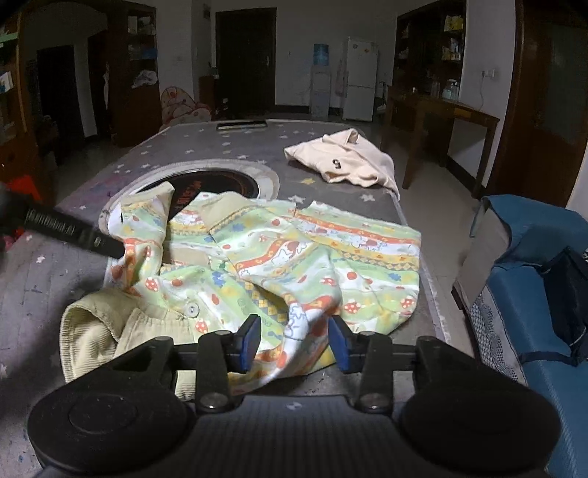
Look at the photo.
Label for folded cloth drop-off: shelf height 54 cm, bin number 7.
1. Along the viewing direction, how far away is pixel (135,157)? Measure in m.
0.60 m
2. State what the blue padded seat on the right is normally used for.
It is normally used for sitting on.
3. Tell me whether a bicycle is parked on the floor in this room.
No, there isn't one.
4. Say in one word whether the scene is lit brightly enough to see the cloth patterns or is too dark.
Bright
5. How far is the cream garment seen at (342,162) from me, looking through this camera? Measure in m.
0.47 m
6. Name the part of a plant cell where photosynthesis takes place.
The chloroplast
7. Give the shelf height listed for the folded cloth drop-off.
The shelf height is 54 cm.
